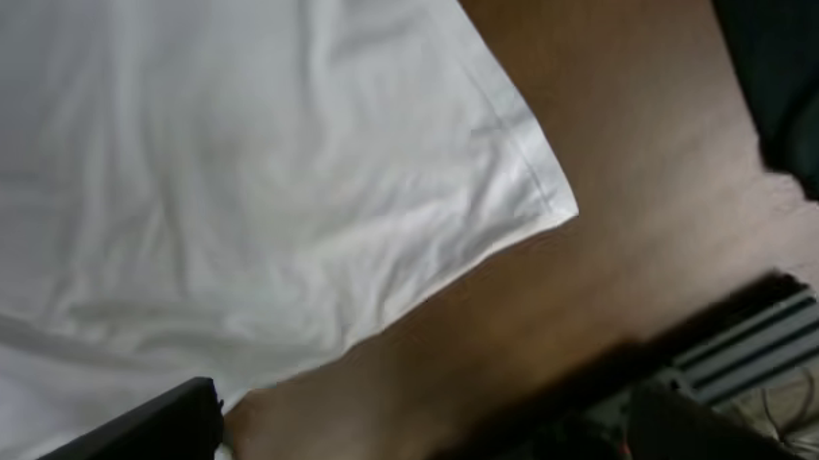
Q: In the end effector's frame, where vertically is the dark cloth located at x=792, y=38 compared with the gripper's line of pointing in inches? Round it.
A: up 3
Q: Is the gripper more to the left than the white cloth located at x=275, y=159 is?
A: no
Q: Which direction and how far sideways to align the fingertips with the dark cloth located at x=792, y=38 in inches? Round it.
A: right 9
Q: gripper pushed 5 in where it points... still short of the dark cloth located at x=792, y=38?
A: yes
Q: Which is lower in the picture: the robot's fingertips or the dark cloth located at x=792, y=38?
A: the robot's fingertips
